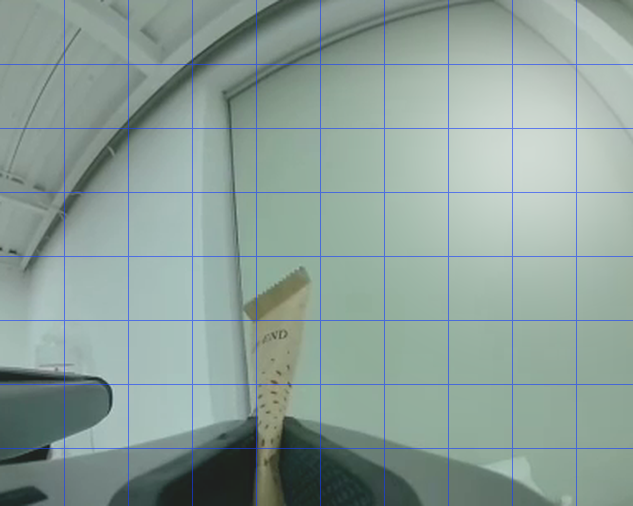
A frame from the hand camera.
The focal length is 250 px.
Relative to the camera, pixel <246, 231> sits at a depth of 35.4 inches.
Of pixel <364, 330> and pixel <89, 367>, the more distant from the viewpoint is pixel <89, 367>.
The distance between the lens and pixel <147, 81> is 43.1 inches.
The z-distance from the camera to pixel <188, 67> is 48.0 inches.
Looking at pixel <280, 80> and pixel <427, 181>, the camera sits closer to pixel <427, 181>.
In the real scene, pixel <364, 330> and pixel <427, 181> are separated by 17.9 inches, point to point.
